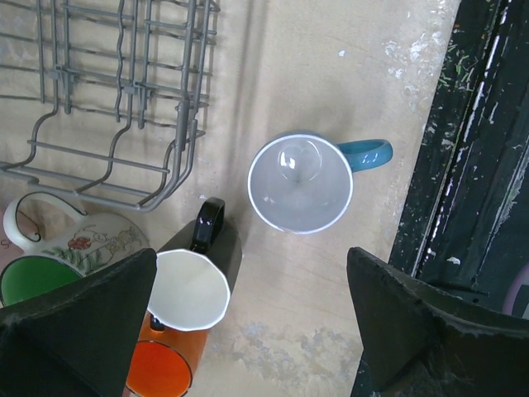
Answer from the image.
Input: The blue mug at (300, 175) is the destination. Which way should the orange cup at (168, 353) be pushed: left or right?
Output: right
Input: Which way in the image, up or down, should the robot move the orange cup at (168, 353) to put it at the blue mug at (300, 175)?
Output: up
